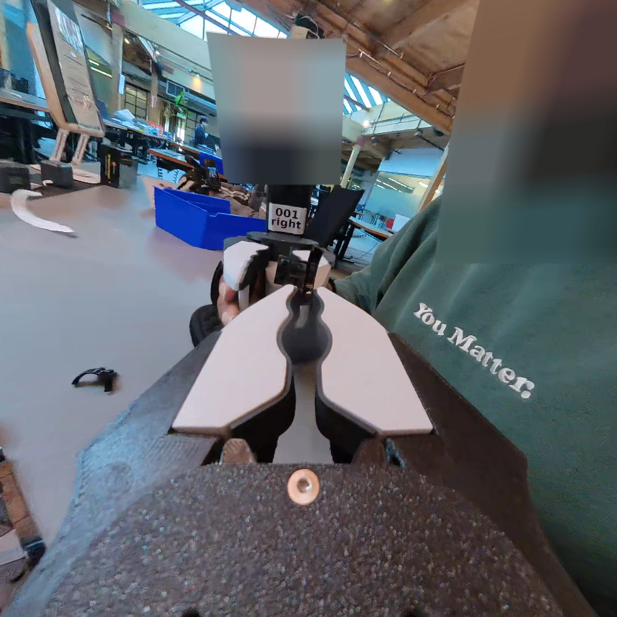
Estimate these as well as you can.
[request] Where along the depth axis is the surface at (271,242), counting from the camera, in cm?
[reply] 24.3
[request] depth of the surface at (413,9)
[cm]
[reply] 344.3
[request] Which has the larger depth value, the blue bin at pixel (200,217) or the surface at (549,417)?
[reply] blue bin at pixel (200,217)
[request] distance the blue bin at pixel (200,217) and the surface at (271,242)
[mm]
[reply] 465
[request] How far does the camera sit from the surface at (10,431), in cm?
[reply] 18.3
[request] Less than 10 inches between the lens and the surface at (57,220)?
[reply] no
